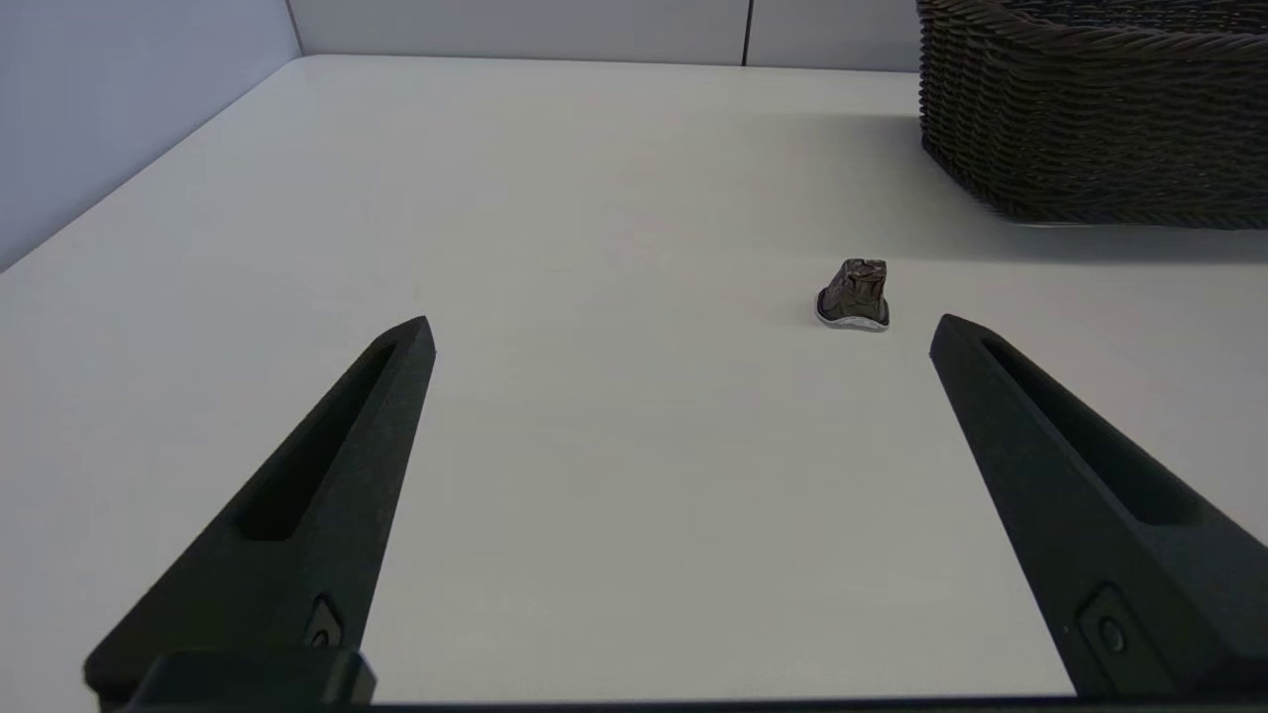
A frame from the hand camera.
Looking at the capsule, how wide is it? approximately 30 millimetres
